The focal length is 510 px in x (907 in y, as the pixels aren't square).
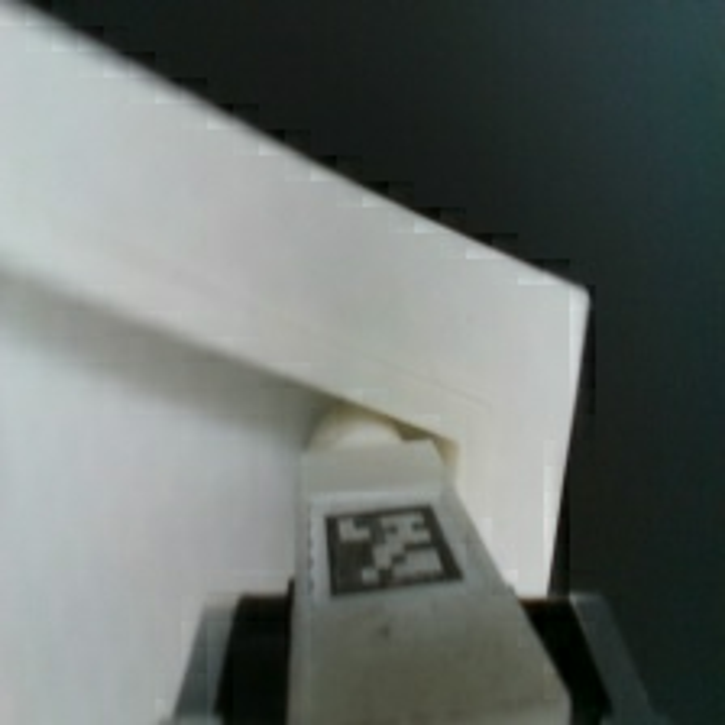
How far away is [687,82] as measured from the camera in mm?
152

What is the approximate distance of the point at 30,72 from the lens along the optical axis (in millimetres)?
106

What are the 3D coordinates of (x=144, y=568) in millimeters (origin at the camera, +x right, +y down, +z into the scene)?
(-61, 33, 141)

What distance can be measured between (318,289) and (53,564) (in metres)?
0.086

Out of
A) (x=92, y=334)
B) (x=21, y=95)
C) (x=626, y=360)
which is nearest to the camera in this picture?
(x=21, y=95)

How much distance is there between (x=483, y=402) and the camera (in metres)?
0.123

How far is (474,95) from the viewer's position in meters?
0.145

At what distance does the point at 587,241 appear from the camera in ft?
0.498

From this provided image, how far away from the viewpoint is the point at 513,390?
0.123 m

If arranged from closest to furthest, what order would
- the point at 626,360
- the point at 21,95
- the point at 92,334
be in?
1. the point at 21,95
2. the point at 92,334
3. the point at 626,360

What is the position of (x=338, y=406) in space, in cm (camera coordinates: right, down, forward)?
(-0.8, 0.8, 14.1)

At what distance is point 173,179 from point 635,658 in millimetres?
157

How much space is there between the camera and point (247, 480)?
142 mm

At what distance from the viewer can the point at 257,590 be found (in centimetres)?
14.5

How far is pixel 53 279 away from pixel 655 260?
16.0cm

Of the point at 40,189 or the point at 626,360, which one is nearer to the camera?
the point at 40,189

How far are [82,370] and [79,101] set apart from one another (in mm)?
45

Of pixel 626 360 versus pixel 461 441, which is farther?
pixel 626 360

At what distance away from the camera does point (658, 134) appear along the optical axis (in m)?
0.152

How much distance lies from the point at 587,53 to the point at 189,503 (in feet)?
0.438

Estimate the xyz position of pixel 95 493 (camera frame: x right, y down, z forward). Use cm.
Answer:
(-7.3, 2.1, 13.8)
